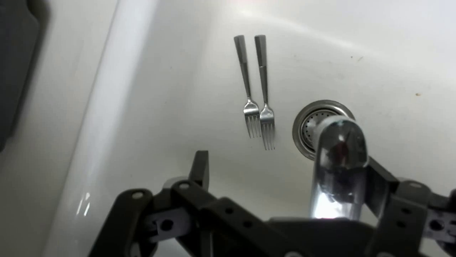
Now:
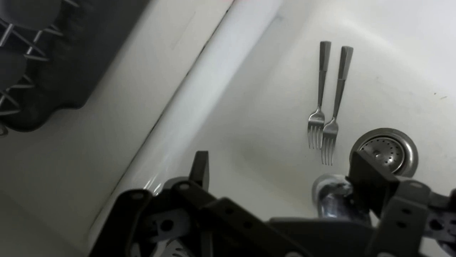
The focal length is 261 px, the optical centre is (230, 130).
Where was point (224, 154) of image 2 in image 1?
[173, 164]
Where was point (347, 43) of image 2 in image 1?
[258, 32]
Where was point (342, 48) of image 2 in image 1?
[255, 37]
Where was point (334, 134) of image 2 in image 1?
[271, 119]
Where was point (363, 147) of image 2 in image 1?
[305, 124]
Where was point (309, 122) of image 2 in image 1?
[245, 114]
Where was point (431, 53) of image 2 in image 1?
[336, 21]
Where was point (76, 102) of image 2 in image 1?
out of view
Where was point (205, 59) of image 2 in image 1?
[98, 78]
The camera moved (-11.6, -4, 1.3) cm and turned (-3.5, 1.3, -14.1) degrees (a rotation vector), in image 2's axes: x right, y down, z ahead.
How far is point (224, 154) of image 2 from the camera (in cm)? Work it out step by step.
Same point in image 1: (173, 164)
Lens distortion: small
Corrected for the turn = (173, 164) rotated by (3.5, -1.3, 14.1) degrees = (162, 133)
Shift in x = 162 − 224 = -62 px
Pixels from centre = 162 − 230 = -68 px
Depth = (focal length × move right − pixels from centre × move ahead) ÷ shift = (261 × (-11.6) − (-68) × 1.3) ÷ (-62) = (-3027.6 − (-88.4)) ÷ (-62) = -2939.2 ÷ (-62) = 47.4 cm
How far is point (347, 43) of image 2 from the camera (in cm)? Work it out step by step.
Same point in image 1: (258, 32)
Lens distortion: small
Corrected for the turn = (258, 32) rotated by (3.5, -1.3, 14.1) degrees = (278, 23)
Shift in x = 278 − 347 = -69 px
Pixels from centre = 278 − 230 = 48 px
Depth = (focal length × move right − pixels from centre × move ahead) ÷ shift = (261 × (-11.6) − 48 × 1.3) ÷ (-69) = (-3027.6 − 62.4) ÷ (-69) = -3090 ÷ (-69) = 44.8 cm
